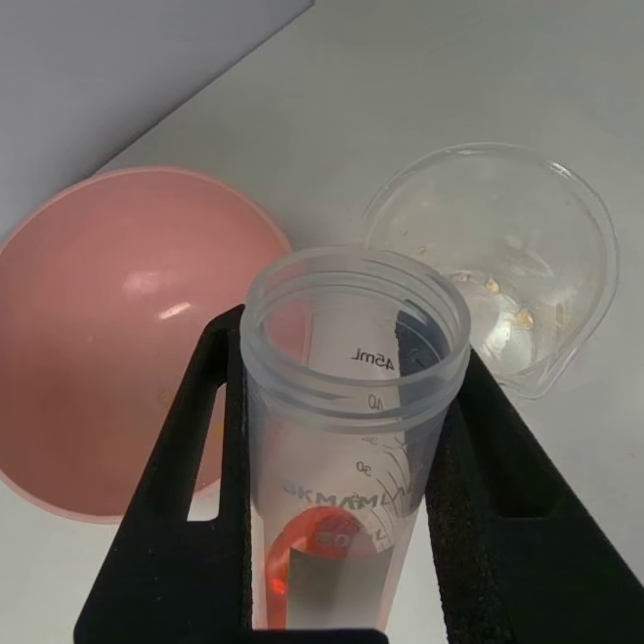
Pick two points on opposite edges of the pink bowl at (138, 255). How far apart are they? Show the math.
Actual span ≈ 14.7 cm
Edge pixels: (1, 475), (192, 172)
Span in pixels = sqrt((192 - 1)^2 + (475 - 172)^2) = 358 px
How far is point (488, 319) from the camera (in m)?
0.301
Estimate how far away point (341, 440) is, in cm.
9.3
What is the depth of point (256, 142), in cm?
35.5
